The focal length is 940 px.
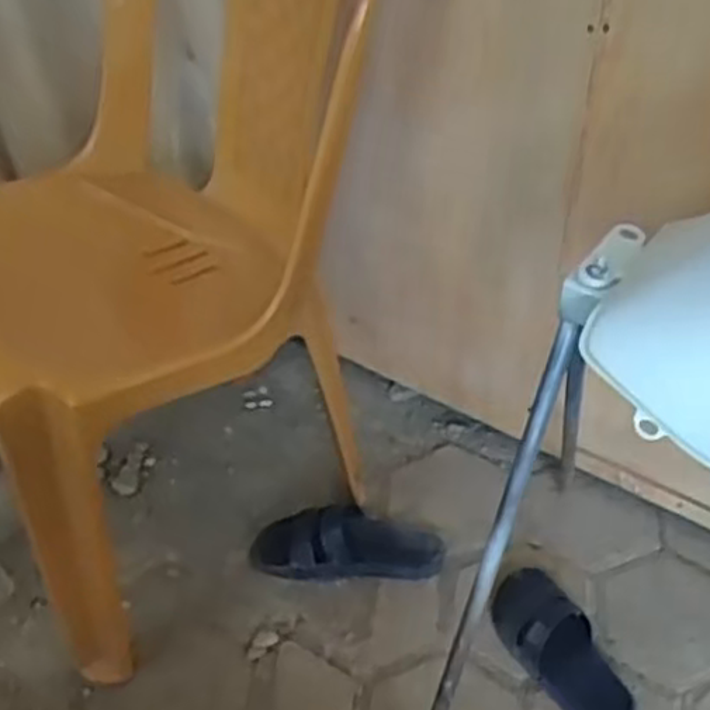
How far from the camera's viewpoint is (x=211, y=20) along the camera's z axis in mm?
1346

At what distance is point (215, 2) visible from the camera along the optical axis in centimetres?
131.1

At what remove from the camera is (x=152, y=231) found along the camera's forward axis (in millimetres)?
1188

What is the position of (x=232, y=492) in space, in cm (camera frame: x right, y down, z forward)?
(-17.4, 20.5, 140.1)

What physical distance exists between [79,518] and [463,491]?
0.586 metres

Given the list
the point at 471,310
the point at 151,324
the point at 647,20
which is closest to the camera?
the point at 647,20

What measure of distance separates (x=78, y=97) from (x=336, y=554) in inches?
34.39

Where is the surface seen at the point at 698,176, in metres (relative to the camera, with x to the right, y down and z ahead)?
(0.347, -0.179, 0.942)

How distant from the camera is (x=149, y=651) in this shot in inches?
46.56

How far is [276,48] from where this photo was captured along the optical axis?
3.810ft

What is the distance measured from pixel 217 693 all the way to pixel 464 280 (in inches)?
26.44

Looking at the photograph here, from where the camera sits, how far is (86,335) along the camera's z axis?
3.717 feet

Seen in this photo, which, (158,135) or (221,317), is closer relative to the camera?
(221,317)

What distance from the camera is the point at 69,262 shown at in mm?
1090

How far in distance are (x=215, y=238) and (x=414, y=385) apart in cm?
44.2

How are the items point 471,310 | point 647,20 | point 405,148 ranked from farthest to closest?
point 471,310
point 405,148
point 647,20

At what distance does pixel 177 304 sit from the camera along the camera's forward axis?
1136 millimetres

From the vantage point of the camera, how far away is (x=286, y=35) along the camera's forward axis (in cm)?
114.5

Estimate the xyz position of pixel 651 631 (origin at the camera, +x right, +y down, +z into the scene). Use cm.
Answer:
(39.5, 36.9, 118.8)

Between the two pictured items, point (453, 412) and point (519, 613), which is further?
point (453, 412)

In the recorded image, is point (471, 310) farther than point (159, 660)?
Yes

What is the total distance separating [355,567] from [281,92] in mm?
597

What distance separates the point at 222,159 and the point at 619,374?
2.488 feet
